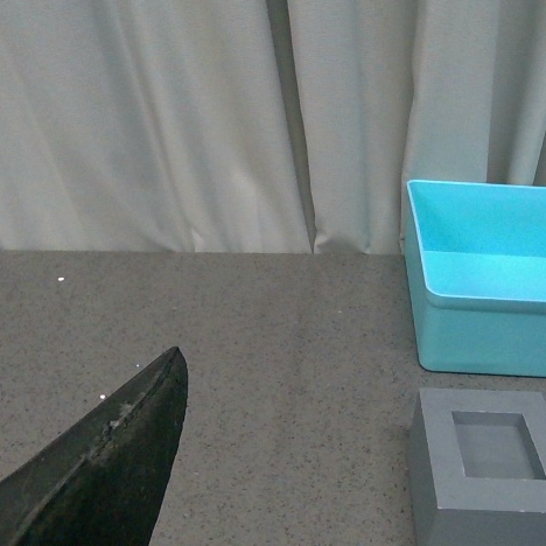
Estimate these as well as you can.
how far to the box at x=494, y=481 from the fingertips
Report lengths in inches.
8.8 inches

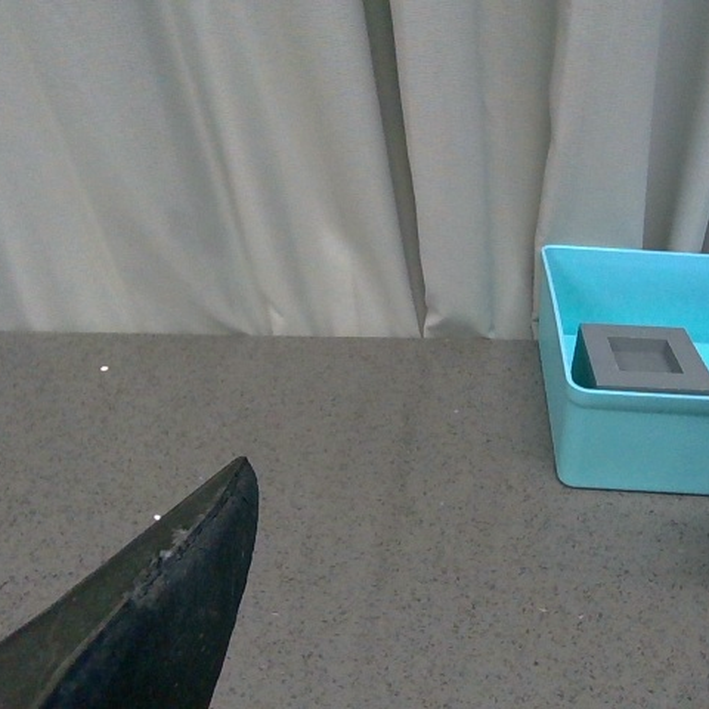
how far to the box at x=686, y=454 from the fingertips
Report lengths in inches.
14.4 inches

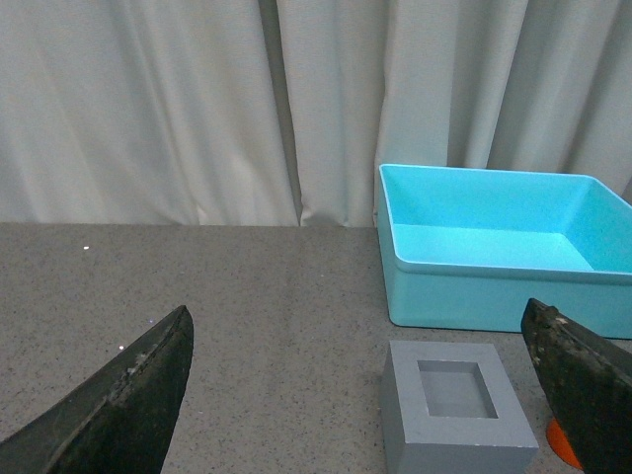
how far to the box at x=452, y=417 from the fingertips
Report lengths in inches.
9.5 inches

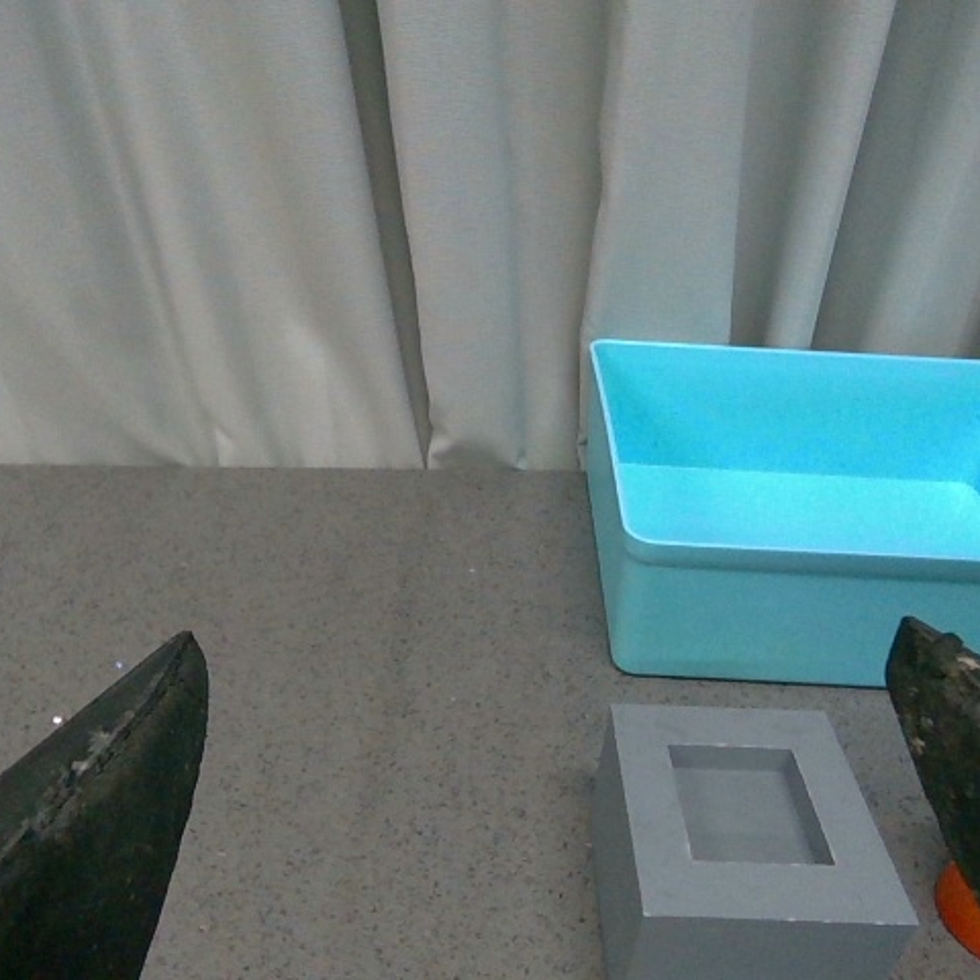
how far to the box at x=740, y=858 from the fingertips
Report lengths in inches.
9.6 inches

